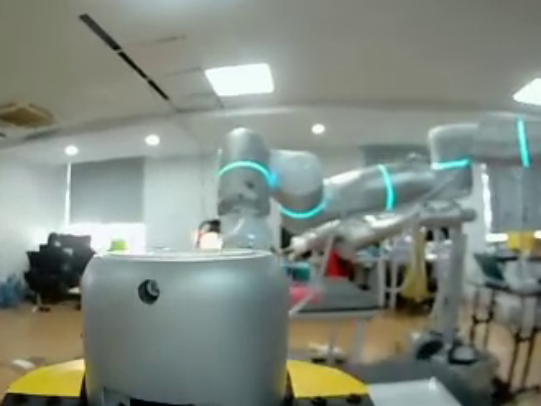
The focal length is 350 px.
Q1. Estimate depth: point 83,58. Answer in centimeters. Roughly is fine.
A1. 251

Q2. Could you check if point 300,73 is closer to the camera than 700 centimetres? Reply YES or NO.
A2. YES.

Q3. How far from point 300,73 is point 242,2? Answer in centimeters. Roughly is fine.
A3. 124

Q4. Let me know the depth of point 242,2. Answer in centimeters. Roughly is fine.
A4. 214

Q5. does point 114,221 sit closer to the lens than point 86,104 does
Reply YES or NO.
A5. NO.

